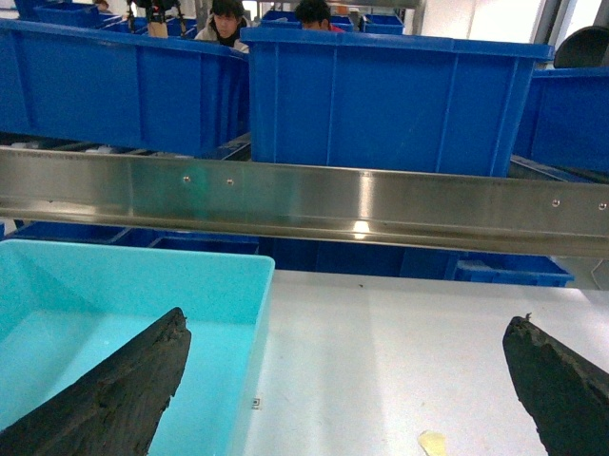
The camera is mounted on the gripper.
Depth to the surface at (374, 146), please.

Approximately 47.1 cm

Tell me how far into the scene the surface at (338, 66) sits, measured from the camera.

Approximately 43.4 cm

whats closer to the camera the surface at (237, 324) or the surface at (343, 427)

The surface at (343, 427)

What's the distance from my viewpoint to the surface at (578, 219)?

Approximately 48.5 cm

How far from the surface at (343, 427) is the surface at (33, 383)?

Approximately 31.4 cm

How far into the scene is the surface at (40, 332), counting from the camera?

Approximately 44.4 cm

So how far away from us is the surface at (33, 383) in this picture?

Approximately 38.7 cm

